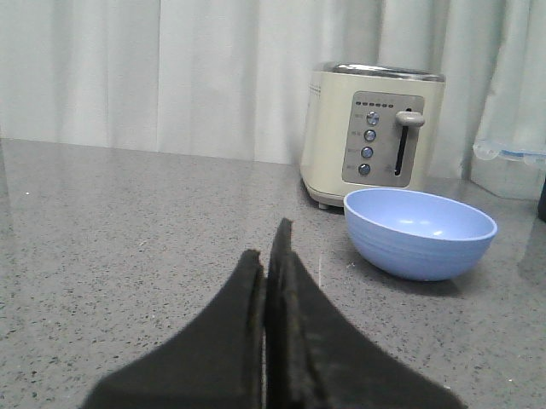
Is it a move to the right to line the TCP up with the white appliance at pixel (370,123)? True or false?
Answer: true
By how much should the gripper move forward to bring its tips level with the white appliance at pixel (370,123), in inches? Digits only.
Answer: 15.1
